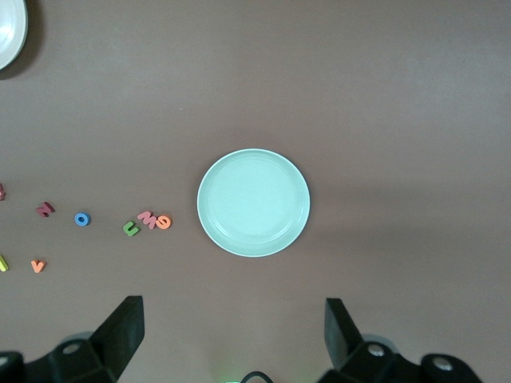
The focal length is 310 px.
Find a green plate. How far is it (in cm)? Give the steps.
Location: (253, 202)
Endpoints: (196, 203), (310, 203)
Size in pixels = 310 − 196 = 114 px
Real size ≈ 20.0 cm
Distance from the camera = focal length × real size ÷ size in pixels = 310 × 20.0 ÷ 114 = 54.4 cm
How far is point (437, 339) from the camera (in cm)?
62.9
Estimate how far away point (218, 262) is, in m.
0.599
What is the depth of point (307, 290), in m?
0.610
